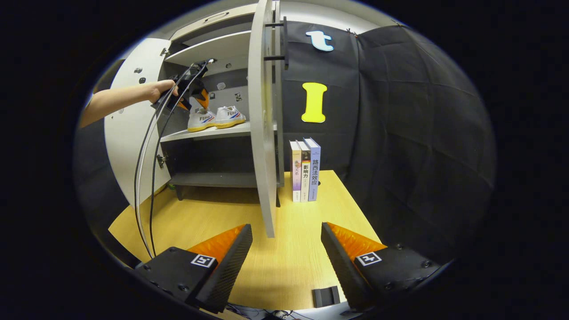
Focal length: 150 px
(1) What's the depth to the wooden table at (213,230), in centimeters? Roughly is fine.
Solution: 39 centimeters
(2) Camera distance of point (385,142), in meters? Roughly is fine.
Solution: 0.69 meters
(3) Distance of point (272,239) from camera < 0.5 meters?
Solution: yes
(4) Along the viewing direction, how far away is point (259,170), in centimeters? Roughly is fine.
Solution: 18 centimeters
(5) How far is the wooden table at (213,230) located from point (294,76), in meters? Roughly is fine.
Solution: 0.96 meters
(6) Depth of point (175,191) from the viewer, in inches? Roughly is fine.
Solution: 23 inches
